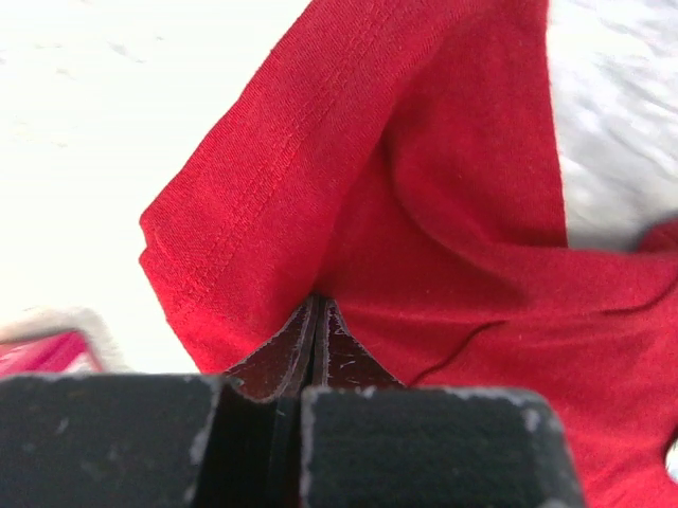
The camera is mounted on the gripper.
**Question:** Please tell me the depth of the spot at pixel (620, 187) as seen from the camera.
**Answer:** 12.8 centimeters.

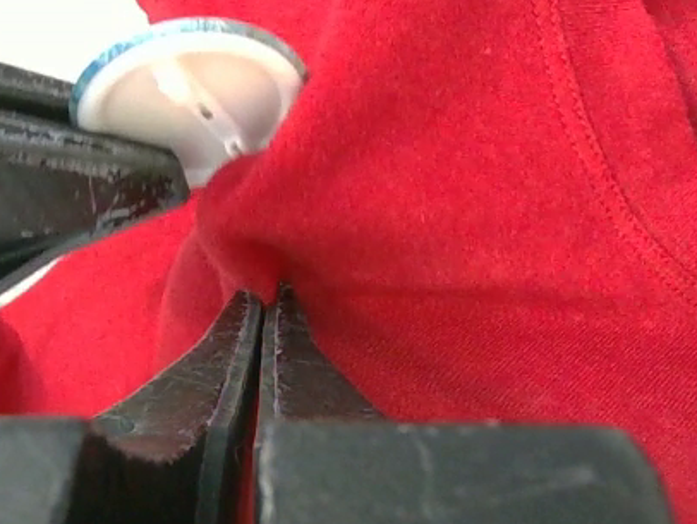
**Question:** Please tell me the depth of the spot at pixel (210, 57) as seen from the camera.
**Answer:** 10.9 centimeters.

